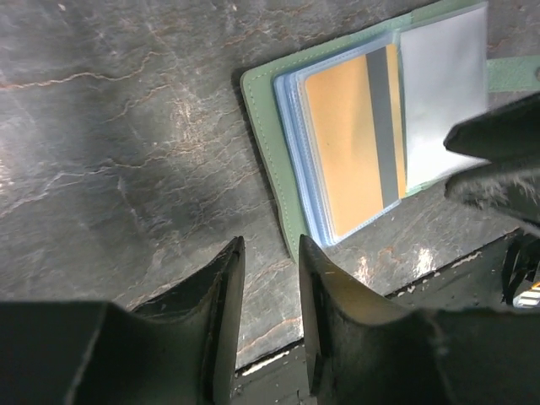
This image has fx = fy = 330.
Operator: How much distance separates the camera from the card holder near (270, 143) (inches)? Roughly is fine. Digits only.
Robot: 6
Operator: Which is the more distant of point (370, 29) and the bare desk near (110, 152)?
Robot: point (370, 29)
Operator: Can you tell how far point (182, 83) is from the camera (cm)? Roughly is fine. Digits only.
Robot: 13
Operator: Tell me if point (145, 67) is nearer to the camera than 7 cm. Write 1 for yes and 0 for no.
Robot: 0
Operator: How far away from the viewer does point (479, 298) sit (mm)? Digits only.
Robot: 328
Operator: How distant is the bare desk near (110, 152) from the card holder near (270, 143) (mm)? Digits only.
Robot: 66
